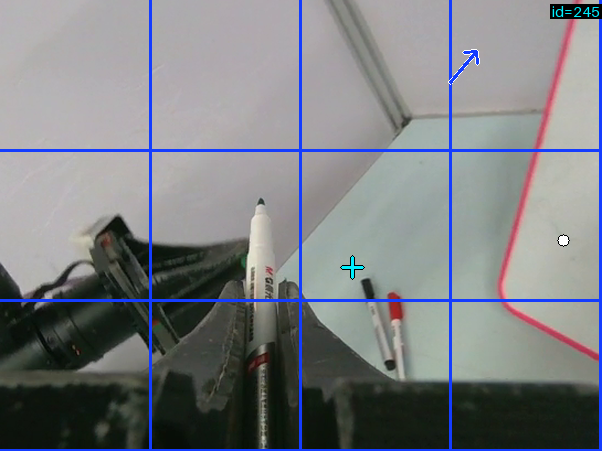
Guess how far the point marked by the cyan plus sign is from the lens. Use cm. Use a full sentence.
The depth at the point marked by the cyan plus sign is 65.1cm.
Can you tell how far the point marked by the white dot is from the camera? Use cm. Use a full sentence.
Seen from the camera, the point marked by the white dot lies at a depth of 40.9cm.
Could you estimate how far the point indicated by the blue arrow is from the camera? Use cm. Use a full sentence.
The camera's distance to the point indicated by the blue arrow comes out to 71.4cm.
